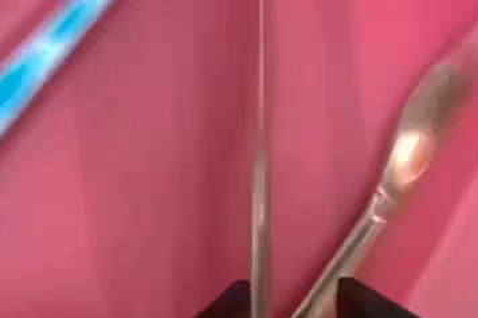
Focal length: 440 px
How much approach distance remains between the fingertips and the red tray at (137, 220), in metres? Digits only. 0.040
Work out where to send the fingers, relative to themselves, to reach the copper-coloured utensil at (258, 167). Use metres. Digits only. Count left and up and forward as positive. (0.011, 0.021, 0.057)
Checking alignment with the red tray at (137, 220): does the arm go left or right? left
